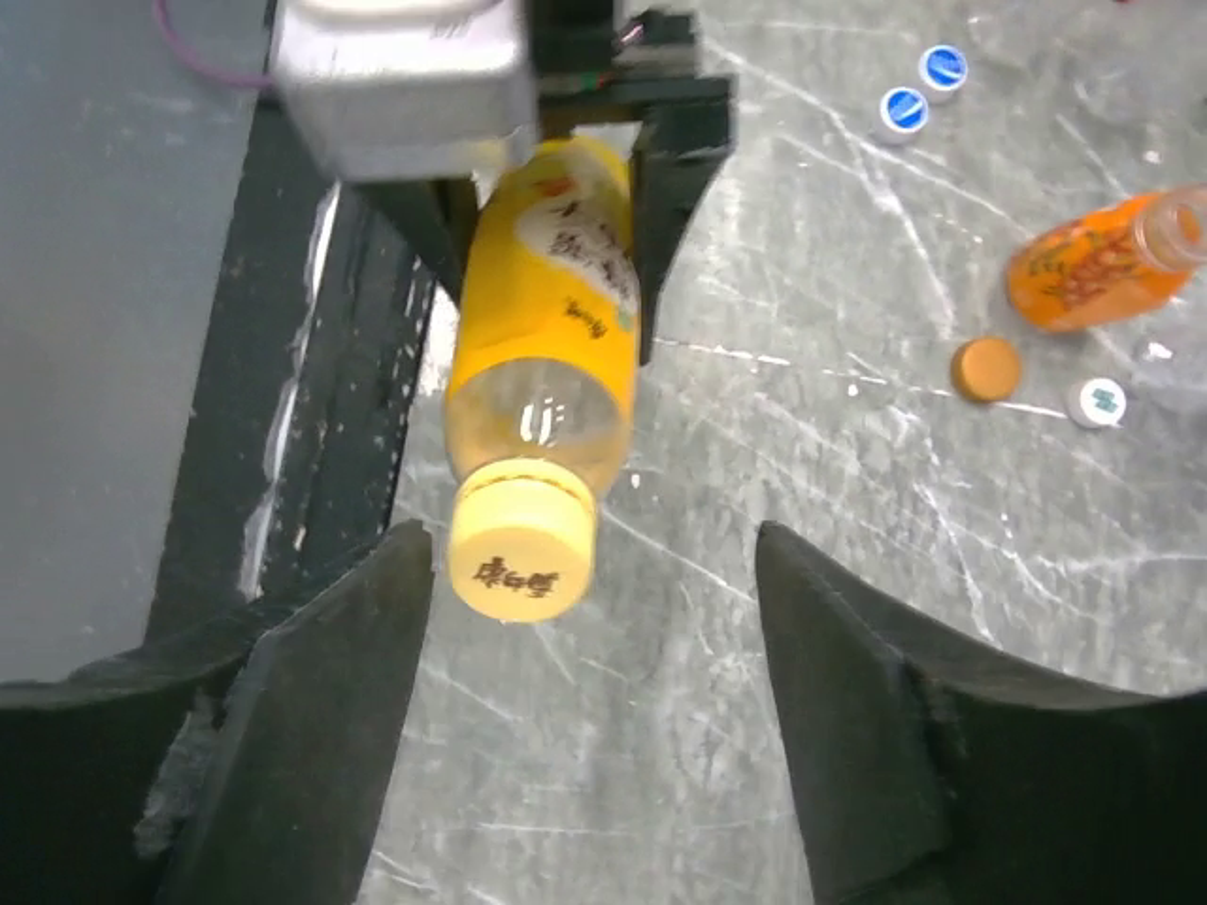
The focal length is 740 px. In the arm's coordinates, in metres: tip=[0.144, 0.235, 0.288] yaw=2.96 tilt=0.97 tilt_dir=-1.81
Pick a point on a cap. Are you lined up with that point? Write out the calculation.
Cap: pixel (521, 532)
Spot straight below the gripper: (590, 540)
Offset right in the image ≈ -0.014 m
Offset up in the image ≈ 0.002 m
Image right, in the arm's axes = (cos(yaw), sin(yaw)) = (cos(2.96), sin(2.96)) = (-0.984, 0.181)
Image up, in the arm's axes = (-sin(yaw), cos(yaw)) = (-0.181, -0.984)
Move = offset right × image right + offset up × image up = -0.014 × (-0.984, 0.181) + 0.002 × (-0.181, -0.984) = (0.013, -0.005) m
Goal = tip + move = (0.144, 0.235) + (0.013, -0.005) = (0.157, 0.230) m
Length of the move = √(0.013² + (-0.005)²) = 0.014 m
Lined up (within 0.02 m)? 0.014 < 0.02, so yes
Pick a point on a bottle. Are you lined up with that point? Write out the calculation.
Bottle: pixel (542, 378)
Spot straight below the gripper: (590, 540)
Offset right in the image ≈ -0.010 m
Offset up in the image ≈ 0.037 m
Image right, in the arm's axes = (cos(yaw), sin(yaw)) = (cos(2.96), sin(2.96)) = (-0.984, 0.181)
Image up, in the arm's axes = (-sin(yaw), cos(yaw)) = (-0.181, -0.984)
Move = offset right × image right + offset up × image up = -0.010 × (-0.984, 0.181) + 0.037 × (-0.181, -0.984) = (0.003, -0.038) m
Goal = tip + move = (0.144, 0.235) + (0.003, -0.038) = (0.147, 0.197) m
Length of the move = √(0.003² + (-0.038)²) = 0.038 m
Lined up (within 0.02 m)? 0.038 ≥ 0.02, so no
